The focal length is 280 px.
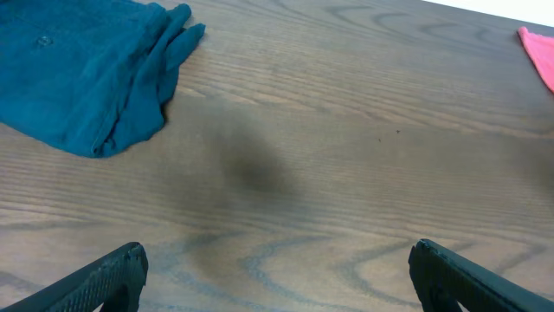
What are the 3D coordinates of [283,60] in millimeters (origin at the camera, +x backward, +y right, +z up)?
(-450, 7, 154)

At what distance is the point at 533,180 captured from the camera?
43.6 centimetres

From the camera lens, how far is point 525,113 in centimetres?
50.6

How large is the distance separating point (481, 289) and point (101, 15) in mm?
501

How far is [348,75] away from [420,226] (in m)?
0.254

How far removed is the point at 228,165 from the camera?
35.0 centimetres

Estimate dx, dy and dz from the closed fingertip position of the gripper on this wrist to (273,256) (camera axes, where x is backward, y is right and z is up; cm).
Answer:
(-21.6, -0.5, -7.7)

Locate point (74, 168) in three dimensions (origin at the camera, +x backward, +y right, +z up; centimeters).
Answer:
(-31.2, -23.0, -1.4)

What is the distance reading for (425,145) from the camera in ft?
1.398

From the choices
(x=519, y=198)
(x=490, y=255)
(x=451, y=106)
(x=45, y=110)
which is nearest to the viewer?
(x=45, y=110)

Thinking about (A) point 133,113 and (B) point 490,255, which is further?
(B) point 490,255

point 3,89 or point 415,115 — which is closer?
point 3,89

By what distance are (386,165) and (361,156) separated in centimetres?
3.8

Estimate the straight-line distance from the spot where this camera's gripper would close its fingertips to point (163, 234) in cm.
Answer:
24.4

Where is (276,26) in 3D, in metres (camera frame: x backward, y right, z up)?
(-0.483, -0.004, 0.224)

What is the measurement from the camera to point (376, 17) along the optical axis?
551 millimetres

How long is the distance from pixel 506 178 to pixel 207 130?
45.3cm

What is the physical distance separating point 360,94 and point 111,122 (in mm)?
352

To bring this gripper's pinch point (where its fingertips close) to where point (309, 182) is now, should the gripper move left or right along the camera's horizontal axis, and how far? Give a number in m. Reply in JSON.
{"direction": "right", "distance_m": 0.040}

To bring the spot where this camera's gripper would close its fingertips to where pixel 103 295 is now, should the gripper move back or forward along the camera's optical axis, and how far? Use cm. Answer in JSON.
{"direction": "back", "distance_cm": 2.1}

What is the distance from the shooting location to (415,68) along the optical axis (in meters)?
0.504

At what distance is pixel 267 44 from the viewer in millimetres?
459

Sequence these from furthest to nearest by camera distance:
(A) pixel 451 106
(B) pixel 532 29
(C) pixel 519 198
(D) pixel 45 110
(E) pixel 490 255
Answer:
1. (B) pixel 532 29
2. (A) pixel 451 106
3. (C) pixel 519 198
4. (E) pixel 490 255
5. (D) pixel 45 110

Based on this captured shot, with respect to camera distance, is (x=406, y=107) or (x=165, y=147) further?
(x=406, y=107)

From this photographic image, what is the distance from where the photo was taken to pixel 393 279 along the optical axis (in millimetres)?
325

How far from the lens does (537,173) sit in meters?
0.444

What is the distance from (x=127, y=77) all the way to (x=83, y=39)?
91 millimetres
